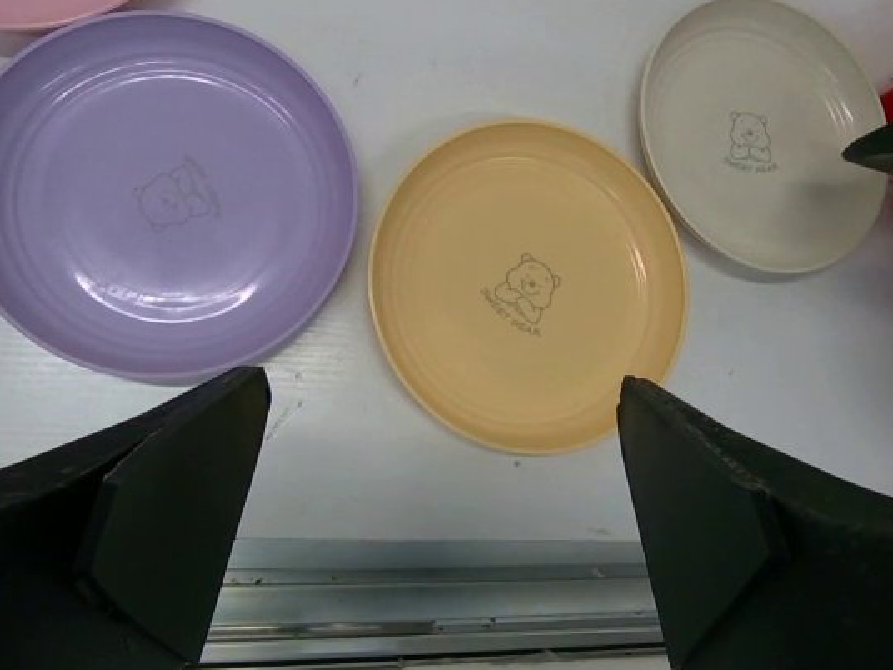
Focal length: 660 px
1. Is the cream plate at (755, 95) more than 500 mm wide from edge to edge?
no
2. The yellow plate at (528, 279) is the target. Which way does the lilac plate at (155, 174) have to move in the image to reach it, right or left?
right
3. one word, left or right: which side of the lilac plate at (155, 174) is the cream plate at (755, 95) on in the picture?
right
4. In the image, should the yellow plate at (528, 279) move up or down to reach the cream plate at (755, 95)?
up
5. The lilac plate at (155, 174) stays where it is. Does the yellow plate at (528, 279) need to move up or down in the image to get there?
up
